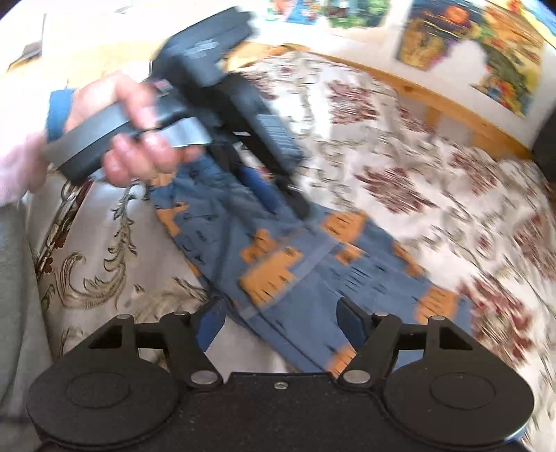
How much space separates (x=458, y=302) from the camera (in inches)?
9.33

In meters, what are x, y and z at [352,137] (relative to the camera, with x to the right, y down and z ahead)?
(0.159, -0.230, 0.541)

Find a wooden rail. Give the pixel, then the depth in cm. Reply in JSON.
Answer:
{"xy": [434, 104], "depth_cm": 65.5}

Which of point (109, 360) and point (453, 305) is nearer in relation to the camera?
point (109, 360)

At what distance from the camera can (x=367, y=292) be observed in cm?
25.1

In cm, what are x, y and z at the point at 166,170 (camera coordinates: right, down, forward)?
(-8.9, -5.3, 18.2)

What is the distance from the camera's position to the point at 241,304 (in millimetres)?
210

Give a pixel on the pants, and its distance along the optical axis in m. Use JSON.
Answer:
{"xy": [295, 274], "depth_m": 0.246}

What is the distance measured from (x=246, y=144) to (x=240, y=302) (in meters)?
0.129

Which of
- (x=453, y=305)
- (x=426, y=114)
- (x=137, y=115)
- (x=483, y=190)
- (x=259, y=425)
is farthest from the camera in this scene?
(x=426, y=114)

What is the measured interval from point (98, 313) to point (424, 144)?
0.693 meters

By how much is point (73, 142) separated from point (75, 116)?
27 millimetres

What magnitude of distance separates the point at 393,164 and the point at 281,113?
0.264m

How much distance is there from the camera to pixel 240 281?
0.225 meters

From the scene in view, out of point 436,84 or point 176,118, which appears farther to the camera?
point 436,84

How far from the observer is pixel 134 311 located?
0.185 meters

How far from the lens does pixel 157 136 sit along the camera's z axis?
0.549 feet

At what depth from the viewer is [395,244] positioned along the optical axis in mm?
296

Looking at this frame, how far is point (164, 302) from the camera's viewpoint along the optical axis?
0.197 meters
